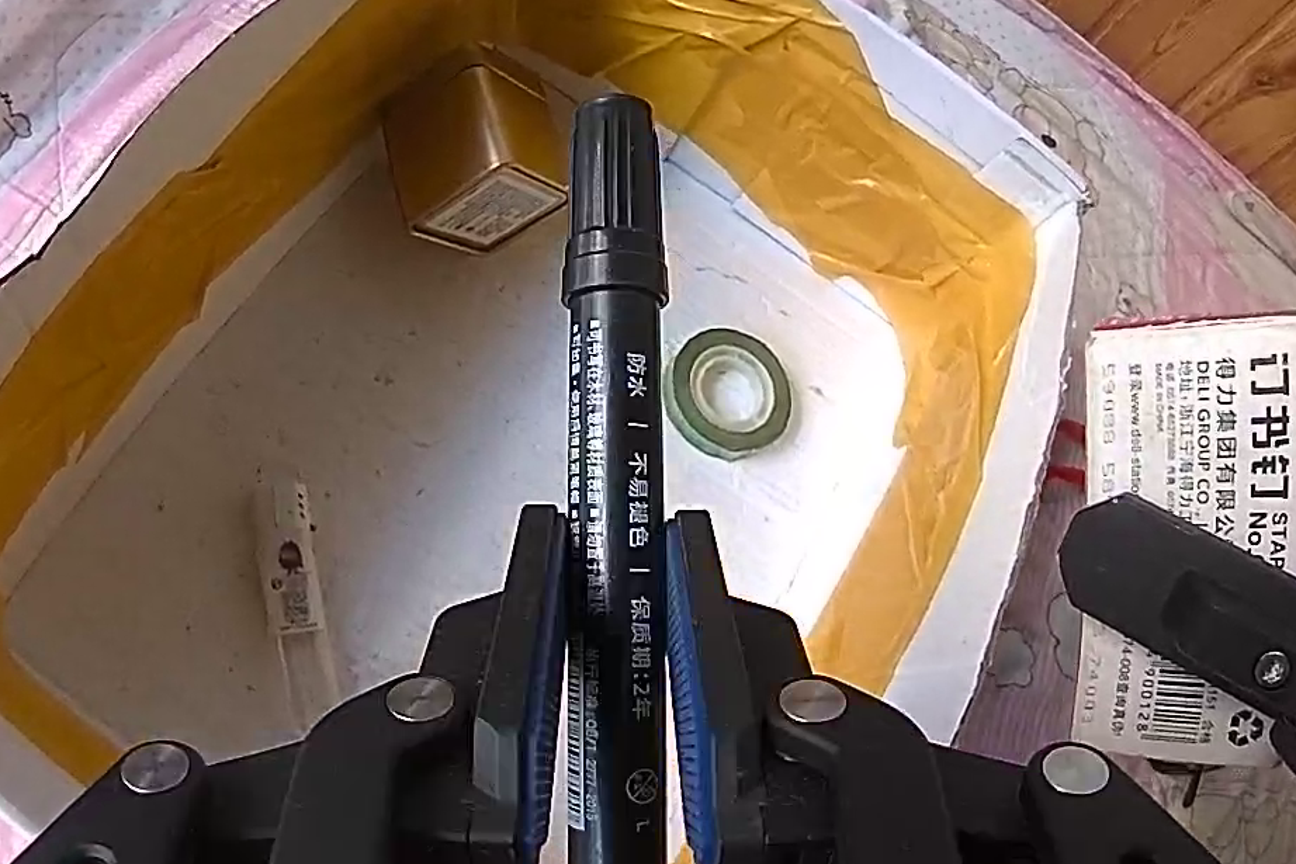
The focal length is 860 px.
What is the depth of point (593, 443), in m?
0.12
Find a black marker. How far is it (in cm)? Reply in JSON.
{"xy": [616, 266], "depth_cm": 12.7}
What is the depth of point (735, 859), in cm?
6.5
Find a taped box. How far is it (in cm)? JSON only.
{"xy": [38, 564], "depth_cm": 22.1}
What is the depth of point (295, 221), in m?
0.29
